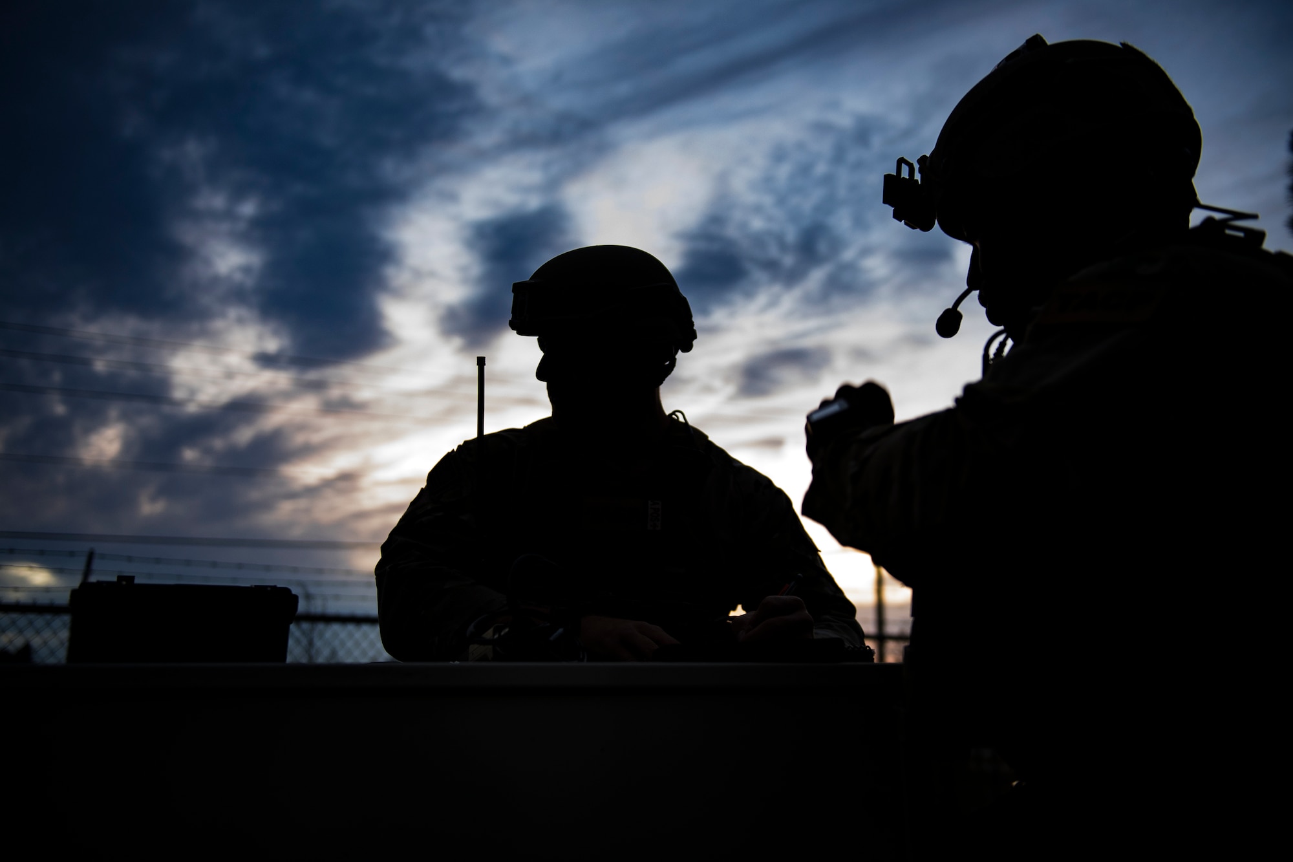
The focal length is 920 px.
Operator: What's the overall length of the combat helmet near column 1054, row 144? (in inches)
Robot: 14.0in
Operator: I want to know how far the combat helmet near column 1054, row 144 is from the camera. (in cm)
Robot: 100.5cm
